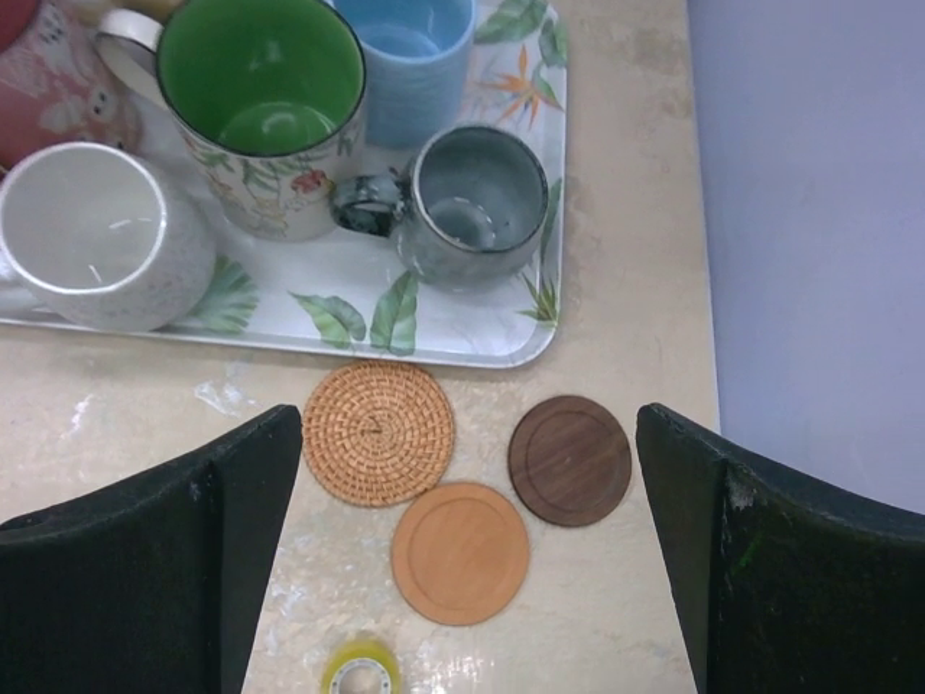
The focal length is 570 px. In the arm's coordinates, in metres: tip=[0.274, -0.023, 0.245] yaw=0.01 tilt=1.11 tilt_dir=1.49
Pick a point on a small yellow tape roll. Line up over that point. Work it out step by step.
Small yellow tape roll: pixel (359, 671)
Where the gripper would land: (406, 450)
Offset right in the picture ≈ -0.025 m
Offset up in the picture ≈ -0.136 m
Picture right, in the arm's axes = (cos(yaw), sin(yaw)) = (cos(0.01), sin(0.01)) = (1.000, 0.010)
Picture up, in the arm's axes = (-sin(yaw), cos(yaw)) = (-0.010, 1.000)
Move = offset right · picture right + offset up · picture up = -0.025 · (1.000, 0.010) + (-0.136) · (-0.010, 1.000) = (-0.024, -0.136) m
Goal = tip + move = (0.274, -0.023) + (-0.024, -0.136) = (0.250, -0.159) m
Distance to move = √((-0.024)² + (-0.136)²) = 0.138 m
Lined up before moving (within 0.02 m)? 0.138 ≥ 0.02, so no
